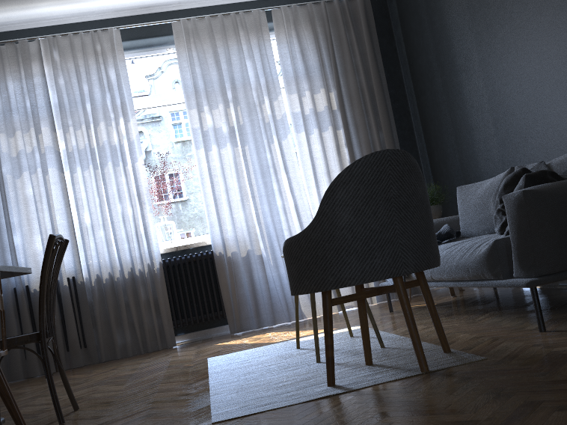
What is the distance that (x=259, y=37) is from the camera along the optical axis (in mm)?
5919

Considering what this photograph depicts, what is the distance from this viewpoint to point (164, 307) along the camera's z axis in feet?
18.3

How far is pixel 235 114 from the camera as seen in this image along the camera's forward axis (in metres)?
5.82

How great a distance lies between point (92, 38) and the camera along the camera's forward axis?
574cm

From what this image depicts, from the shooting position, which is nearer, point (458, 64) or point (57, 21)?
point (458, 64)

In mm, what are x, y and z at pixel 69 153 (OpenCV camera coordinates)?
(-1778, -487, 5611)

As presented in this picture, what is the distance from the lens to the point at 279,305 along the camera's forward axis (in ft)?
18.7

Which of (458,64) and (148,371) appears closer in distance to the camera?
(148,371)

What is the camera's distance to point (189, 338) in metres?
5.77

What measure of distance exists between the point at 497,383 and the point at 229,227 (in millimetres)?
3978

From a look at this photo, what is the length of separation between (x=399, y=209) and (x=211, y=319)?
3610 millimetres

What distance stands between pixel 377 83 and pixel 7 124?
3194 mm

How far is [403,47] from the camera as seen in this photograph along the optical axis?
6.14 meters

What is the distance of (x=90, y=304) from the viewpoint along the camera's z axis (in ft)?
18.2

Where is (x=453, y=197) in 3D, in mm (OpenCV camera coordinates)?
(1451, -131, 5598)

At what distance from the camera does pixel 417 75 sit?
5936mm

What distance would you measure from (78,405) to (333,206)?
71.8 inches

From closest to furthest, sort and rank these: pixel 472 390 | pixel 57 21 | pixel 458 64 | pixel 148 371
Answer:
pixel 472 390
pixel 148 371
pixel 458 64
pixel 57 21

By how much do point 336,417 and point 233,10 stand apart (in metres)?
4.90

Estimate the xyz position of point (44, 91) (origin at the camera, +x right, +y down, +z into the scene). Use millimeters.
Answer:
(-2006, -1015, 5693)

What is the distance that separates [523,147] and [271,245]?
7.59 ft

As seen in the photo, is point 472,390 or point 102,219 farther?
point 102,219

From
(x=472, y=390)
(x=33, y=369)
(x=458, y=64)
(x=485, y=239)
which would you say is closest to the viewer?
(x=472, y=390)
